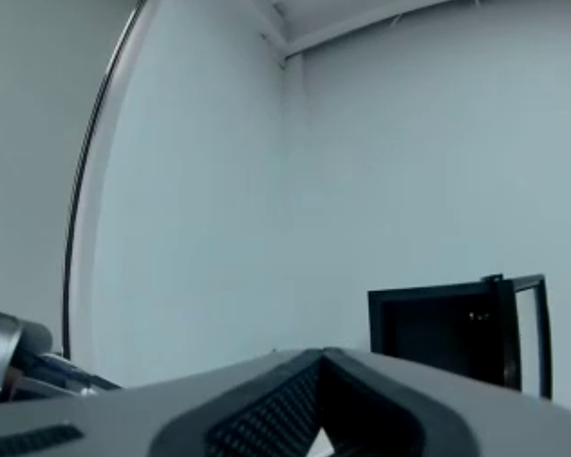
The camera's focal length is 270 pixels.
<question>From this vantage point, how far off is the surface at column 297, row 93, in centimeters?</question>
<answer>173.7 centimeters</answer>
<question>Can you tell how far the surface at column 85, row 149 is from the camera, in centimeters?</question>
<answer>90.9 centimeters</answer>
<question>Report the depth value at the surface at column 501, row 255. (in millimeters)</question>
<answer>1020 millimeters</answer>
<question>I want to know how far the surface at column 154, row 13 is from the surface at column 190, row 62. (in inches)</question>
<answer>10.8 inches</answer>
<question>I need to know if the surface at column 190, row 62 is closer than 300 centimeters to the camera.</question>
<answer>yes</answer>
